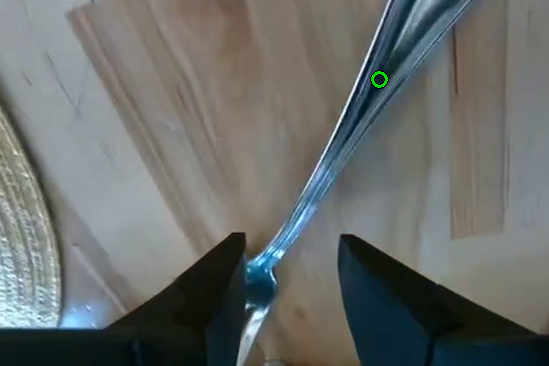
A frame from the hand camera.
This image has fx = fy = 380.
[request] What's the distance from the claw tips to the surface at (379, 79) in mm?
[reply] 53 millimeters
